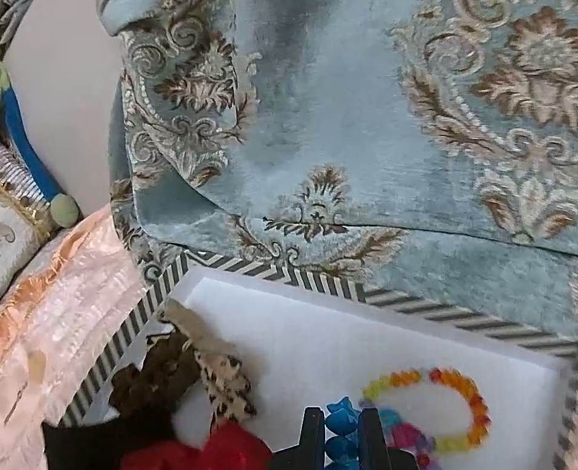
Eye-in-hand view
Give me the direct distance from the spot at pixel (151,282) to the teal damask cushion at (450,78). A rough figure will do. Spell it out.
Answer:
three hundred thirty-seven millimetres
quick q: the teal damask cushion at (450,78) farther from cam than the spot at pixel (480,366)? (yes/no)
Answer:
yes
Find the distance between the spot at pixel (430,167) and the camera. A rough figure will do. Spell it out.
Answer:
two hundred fifty-eight millimetres
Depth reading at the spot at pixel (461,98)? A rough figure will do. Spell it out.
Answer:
two hundred thirty millimetres
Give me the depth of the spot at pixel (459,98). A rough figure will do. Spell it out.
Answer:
two hundred thirty-one millimetres
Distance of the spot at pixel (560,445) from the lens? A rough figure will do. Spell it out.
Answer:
one hundred twenty-nine millimetres
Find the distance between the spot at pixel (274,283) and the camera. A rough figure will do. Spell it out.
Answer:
two hundred ninety-six millimetres
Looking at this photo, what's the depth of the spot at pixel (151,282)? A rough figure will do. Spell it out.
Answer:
three hundred eighty-one millimetres
